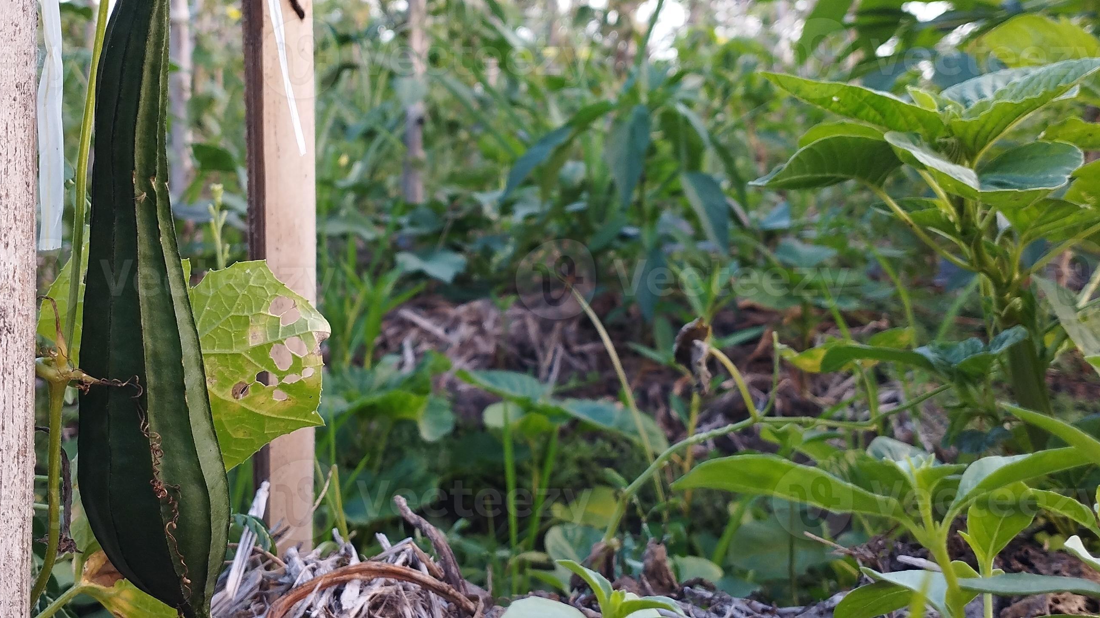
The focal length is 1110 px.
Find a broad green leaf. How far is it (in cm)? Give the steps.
Position in the image: (787, 484)
Edge pixels: (693, 467), (902, 507)
Span in the image = √((902 − 693)² + (507 − 467)²) = 213 px
Real span ≈ 9.0 cm
Depth = focal length × real span ÷ span in the image = 1110 × 9.0 ÷ 213 = 46.9 cm
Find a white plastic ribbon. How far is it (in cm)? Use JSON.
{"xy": [50, 89], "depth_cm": 42.0}
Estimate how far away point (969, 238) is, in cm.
57.5
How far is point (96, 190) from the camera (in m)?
0.404
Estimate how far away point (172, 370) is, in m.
0.410
